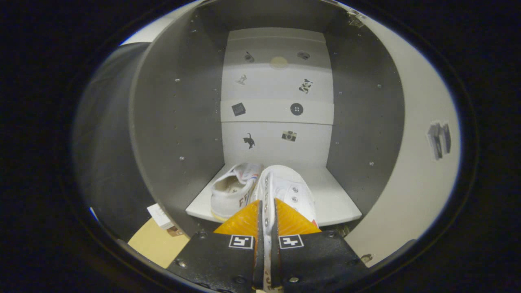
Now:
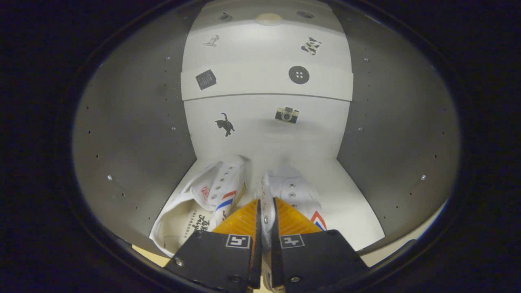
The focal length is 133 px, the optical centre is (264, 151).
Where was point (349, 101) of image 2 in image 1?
[331, 125]
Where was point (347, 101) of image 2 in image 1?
[330, 125]
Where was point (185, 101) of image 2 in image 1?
[223, 122]
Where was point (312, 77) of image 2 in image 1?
[305, 110]
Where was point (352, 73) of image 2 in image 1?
[333, 104]
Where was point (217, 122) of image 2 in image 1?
[244, 138]
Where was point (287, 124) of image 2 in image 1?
[289, 142]
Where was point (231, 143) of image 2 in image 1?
[252, 153]
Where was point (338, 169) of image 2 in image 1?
[326, 173]
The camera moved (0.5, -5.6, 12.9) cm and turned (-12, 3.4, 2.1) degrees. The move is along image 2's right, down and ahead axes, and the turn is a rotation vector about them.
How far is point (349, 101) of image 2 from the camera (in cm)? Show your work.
Same point in image 1: (331, 125)
Lens distortion: too large to triangulate
Depth ≈ 21.5 cm
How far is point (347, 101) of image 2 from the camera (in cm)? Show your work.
Same point in image 1: (330, 125)
Lens distortion: too large to triangulate
Depth ≈ 21.5 cm
